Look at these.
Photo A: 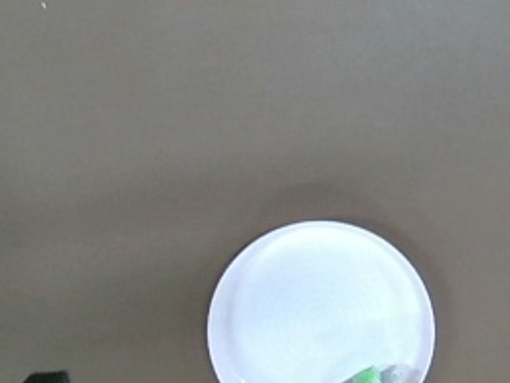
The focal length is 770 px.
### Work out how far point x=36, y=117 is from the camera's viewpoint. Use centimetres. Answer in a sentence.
The camera is 65.2 cm from point x=36, y=117.

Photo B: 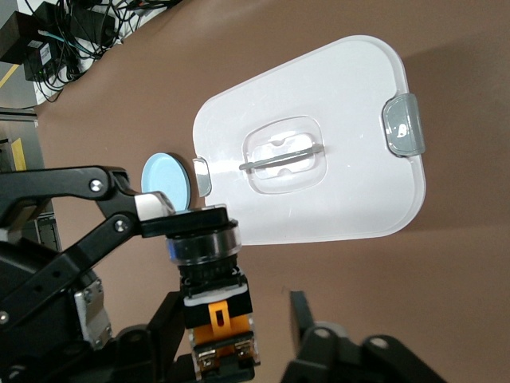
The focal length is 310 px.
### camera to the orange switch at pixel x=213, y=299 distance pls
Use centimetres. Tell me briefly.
About 12.7 cm.

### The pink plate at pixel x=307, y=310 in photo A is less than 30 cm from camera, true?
no

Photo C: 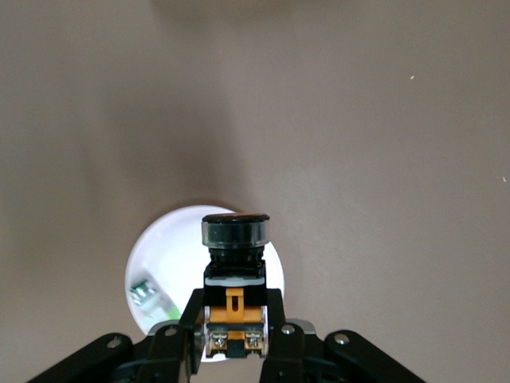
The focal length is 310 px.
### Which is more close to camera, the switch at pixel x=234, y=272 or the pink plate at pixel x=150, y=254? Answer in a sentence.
The switch is closer.

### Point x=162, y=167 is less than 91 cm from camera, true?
yes

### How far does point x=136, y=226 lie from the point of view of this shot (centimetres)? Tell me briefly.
37.4 cm or so.

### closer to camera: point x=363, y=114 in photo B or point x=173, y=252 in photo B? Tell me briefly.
Should be point x=173, y=252 in photo B.

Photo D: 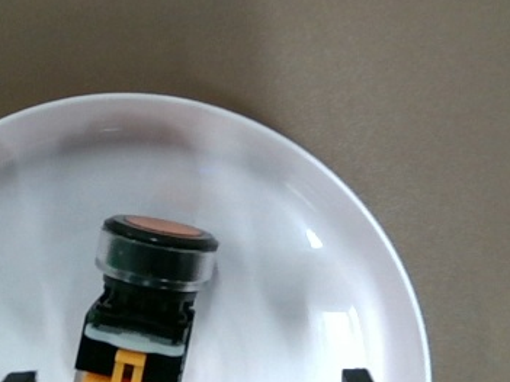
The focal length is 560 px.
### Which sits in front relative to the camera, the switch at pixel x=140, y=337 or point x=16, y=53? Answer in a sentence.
I'd say the switch at pixel x=140, y=337.

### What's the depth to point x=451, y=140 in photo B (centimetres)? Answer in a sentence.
Its depth is about 43.4 cm.

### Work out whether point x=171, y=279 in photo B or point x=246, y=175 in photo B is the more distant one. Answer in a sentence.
Point x=171, y=279 in photo B is deeper.

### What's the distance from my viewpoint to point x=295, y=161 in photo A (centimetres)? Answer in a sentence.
That's 63.1 cm.

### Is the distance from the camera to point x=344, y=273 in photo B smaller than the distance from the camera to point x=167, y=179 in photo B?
yes

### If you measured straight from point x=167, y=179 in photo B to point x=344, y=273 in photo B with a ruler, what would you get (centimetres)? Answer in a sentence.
That's roughly 47.7 cm.

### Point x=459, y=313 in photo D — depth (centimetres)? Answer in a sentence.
The depth is 19.2 cm.

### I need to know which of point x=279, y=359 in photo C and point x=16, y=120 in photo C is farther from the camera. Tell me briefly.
point x=16, y=120 in photo C

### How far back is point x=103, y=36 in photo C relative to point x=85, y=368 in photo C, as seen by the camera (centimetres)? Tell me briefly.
27.2 cm.

